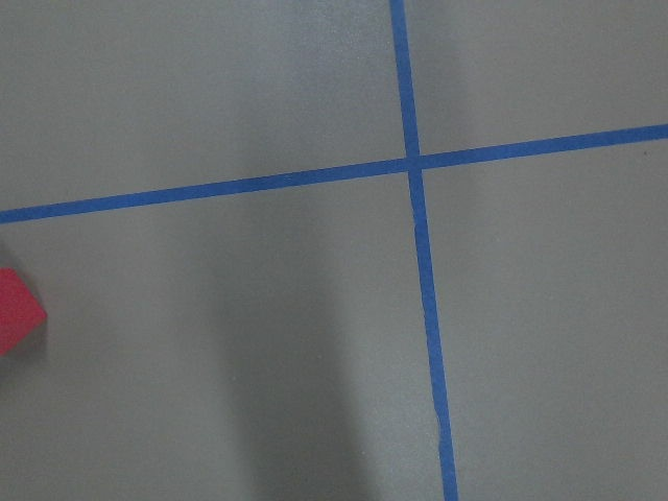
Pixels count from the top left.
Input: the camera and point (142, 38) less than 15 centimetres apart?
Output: no
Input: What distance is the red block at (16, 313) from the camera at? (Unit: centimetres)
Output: about 35.3 centimetres
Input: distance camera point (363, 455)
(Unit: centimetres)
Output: about 36.4 centimetres
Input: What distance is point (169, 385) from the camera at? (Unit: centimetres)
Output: about 37.5 centimetres
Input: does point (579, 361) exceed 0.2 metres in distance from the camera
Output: yes
